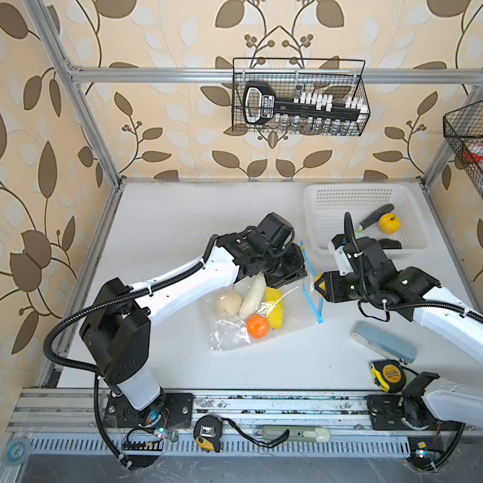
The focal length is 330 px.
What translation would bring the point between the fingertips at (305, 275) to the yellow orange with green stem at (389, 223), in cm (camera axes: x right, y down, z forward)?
30.3, -12.0, 23.0
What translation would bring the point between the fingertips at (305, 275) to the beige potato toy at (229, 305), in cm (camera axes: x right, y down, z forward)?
-18.9, 9.2, 7.3
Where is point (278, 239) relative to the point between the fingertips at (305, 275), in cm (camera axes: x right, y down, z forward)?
-7.8, -10.2, -15.4
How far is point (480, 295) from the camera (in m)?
0.992
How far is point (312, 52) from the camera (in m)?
0.898
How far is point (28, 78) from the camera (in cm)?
80.4
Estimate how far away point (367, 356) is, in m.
0.833
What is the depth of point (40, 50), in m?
0.858
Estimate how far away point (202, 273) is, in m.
0.525
